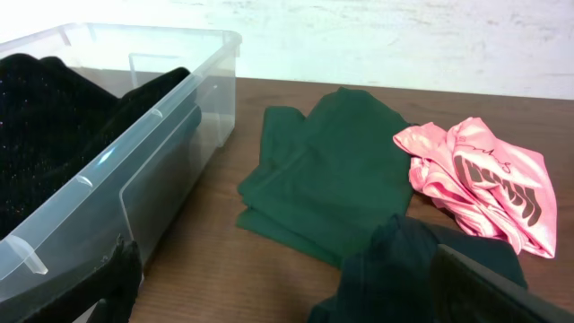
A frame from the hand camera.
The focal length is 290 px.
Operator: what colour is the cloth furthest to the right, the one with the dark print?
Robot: pink
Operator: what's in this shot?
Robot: Three crumpled or folded cloths, two dark and one pink, lie on a brown surface beside a clear plastic bin holding black fabric, with gripper parts at the bottom edge.
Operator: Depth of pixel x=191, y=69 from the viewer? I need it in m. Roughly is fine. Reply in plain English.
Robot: Looks like 0.44m.
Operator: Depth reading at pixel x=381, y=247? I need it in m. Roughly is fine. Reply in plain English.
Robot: 0.24m or so.
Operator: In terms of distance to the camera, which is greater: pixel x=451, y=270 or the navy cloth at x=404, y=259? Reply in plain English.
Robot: Farther: the navy cloth at x=404, y=259
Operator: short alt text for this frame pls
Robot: Cloths on brown surface beside plastic bin
